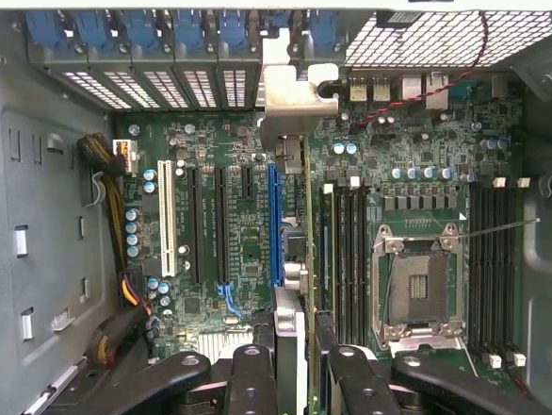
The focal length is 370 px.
How far is the bare CPU socket located at (416, 287) located from the gpu located at (289, 324), in centimetres? Roughly is fine. Write numbers in words.
Twenty centimetres.

Tell me the distance from the camera to the gpu located at (289, 324). I need it in centimetres. Roughly is fine. Write numbers in words.
Thirteen centimetres.

In terms of distance to the camera, which is greater: point (104, 43) or point (512, 178)?
Point (512, 178).

For this photo, is point (230, 66) or the bare CPU socket located at (416, 287) closer to the camera?
Point (230, 66).

distance camera point (5, 52)
I need it in centimetres. Roughly is fine. Write numbers in words.
Fifteen centimetres.

Camera distance of point (176, 312), in centimetres? Roughly is fine. Write numbers in words.
Twenty-nine centimetres.

If I drew a straight line from point (373, 329) to point (5, 52), how long would it be, in centimetres? Roughly is fine. Write numbers in words.
Twenty-nine centimetres.

